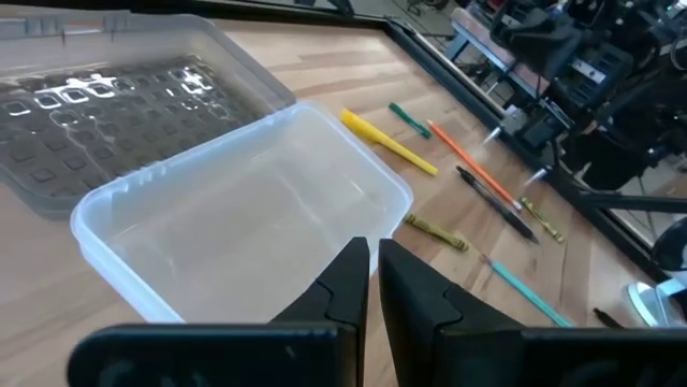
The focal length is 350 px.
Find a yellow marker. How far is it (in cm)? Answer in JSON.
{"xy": [359, 125], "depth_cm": 41.2}
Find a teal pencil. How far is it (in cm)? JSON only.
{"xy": [497, 267], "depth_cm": 37.2}
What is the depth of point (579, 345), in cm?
3.4
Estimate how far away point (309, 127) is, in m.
0.328
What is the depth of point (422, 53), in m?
0.707
